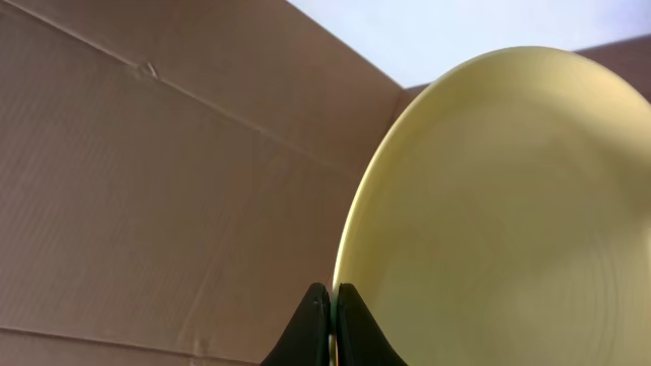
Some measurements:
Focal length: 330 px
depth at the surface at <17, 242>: 16.1 inches
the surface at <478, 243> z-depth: 5.0 inches
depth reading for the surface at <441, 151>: 4.8 inches
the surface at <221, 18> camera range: 20.0 inches
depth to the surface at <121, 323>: 18.5 inches
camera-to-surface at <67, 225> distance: 17.0 inches
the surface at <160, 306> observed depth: 19.5 inches
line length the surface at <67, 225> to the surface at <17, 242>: 2.1 inches
